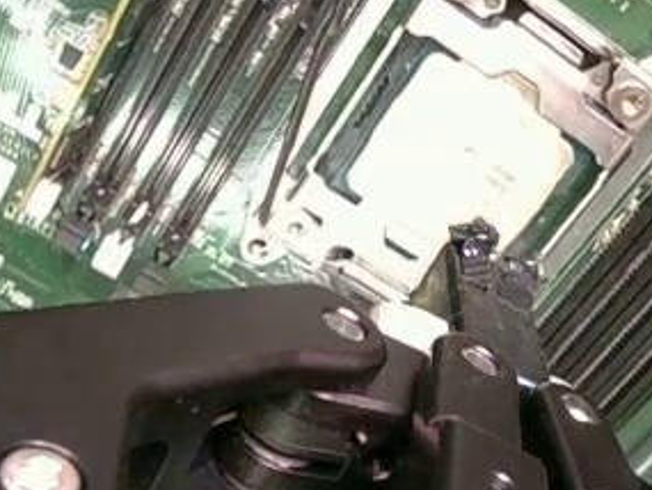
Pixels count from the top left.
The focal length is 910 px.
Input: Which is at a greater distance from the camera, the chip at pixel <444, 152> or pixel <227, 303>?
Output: chip at pixel <444, 152>
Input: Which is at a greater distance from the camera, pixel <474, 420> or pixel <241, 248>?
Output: pixel <241, 248>
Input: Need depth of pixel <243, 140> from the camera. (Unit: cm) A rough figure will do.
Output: 22
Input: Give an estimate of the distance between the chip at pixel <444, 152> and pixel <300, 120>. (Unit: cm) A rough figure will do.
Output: 3
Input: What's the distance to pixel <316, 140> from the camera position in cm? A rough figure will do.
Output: 22
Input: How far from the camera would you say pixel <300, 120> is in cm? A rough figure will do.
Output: 22
